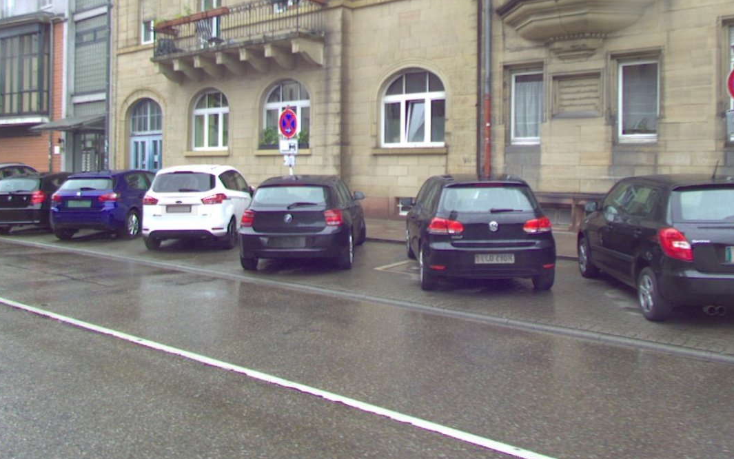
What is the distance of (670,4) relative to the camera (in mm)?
12607

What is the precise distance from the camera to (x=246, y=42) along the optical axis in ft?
63.3

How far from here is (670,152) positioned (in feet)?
42.2

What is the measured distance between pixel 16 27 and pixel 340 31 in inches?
690

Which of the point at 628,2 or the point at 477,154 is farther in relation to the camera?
the point at 477,154

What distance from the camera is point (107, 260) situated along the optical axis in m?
12.3

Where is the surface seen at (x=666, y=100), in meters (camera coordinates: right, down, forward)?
(5.54, -2.33, 12.86)

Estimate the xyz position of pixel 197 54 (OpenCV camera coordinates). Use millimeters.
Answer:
(-4883, -4865, 19190)

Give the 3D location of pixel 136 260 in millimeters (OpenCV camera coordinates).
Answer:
(-4104, 537, 12136)

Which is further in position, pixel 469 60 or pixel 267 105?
pixel 267 105

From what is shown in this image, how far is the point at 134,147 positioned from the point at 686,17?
728 inches

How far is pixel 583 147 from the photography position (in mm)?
13874

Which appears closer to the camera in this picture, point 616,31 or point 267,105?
point 616,31

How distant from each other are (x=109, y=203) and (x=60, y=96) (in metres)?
15.5

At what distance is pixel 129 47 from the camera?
77.9 ft

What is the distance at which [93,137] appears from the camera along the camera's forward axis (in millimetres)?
27850

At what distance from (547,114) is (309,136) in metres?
6.32

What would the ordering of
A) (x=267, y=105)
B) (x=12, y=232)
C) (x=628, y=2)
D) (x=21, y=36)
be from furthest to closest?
(x=21, y=36), (x=267, y=105), (x=12, y=232), (x=628, y=2)

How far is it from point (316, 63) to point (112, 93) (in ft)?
35.7

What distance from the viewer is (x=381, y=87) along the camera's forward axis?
55.6ft

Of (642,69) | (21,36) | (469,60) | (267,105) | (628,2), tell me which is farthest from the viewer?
(21,36)

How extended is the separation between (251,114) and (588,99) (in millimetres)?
9434

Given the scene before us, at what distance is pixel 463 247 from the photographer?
28.1 ft
